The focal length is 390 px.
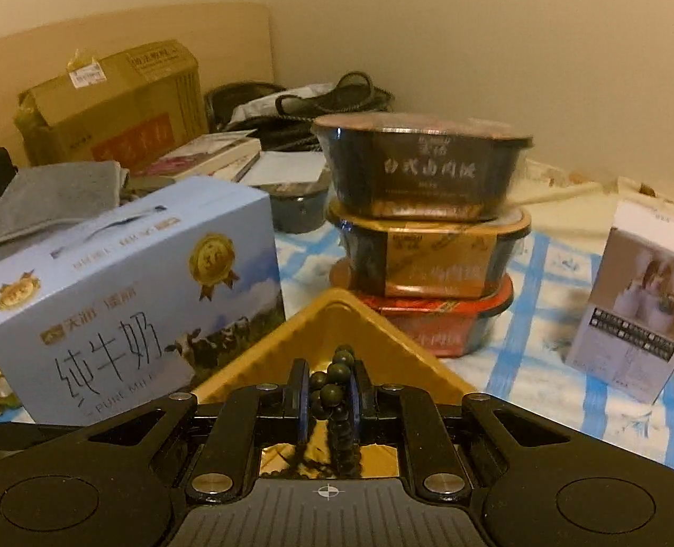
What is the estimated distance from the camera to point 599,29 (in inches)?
29.22

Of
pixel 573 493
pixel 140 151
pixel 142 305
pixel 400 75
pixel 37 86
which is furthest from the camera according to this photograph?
pixel 400 75

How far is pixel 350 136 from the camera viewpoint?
316 millimetres

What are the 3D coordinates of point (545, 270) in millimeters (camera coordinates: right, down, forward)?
(347, -5, 591)

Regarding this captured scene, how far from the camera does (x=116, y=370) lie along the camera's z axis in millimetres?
279

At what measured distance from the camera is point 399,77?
113.6 cm

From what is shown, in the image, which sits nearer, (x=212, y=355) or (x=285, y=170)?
(x=212, y=355)

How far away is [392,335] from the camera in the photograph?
13.29 inches

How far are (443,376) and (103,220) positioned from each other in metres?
0.334

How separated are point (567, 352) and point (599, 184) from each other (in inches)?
27.79

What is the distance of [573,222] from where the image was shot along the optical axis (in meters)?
0.725

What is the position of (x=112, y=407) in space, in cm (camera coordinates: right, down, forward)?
(-19.0, 11.5, 28.3)

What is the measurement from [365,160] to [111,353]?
263 millimetres

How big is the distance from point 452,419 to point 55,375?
28.6cm

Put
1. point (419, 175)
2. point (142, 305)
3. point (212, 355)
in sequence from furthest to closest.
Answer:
1. point (212, 355)
2. point (419, 175)
3. point (142, 305)

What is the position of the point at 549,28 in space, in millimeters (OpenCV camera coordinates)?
(597, -680, 823)

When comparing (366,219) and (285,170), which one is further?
(285,170)

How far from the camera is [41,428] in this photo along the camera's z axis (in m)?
0.200

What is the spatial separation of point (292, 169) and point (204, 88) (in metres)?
0.603

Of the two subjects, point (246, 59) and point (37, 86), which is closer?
point (37, 86)

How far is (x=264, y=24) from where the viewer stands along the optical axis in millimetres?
1225

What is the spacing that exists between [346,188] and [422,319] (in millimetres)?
154

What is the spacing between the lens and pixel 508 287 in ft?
1.375
